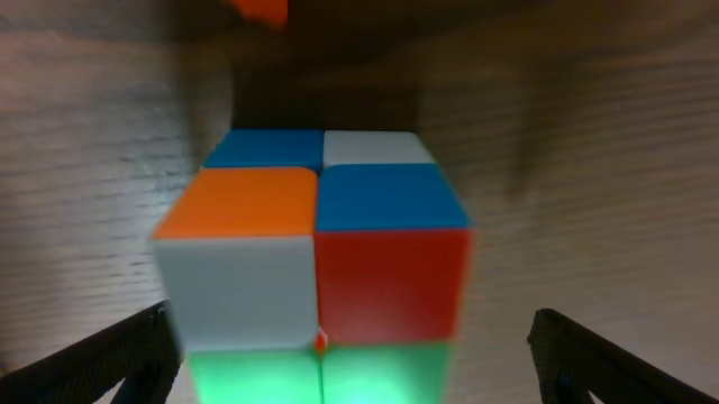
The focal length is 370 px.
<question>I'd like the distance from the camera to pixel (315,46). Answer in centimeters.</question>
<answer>9 cm</answer>
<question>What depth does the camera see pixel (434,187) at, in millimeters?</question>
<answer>66 mm</answer>
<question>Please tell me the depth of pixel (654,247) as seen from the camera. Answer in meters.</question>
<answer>0.12 m</answer>
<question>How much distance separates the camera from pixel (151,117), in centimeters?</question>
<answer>9 cm</answer>
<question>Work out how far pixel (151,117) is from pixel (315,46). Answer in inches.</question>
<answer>2 in</answer>
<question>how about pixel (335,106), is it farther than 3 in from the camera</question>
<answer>yep</answer>
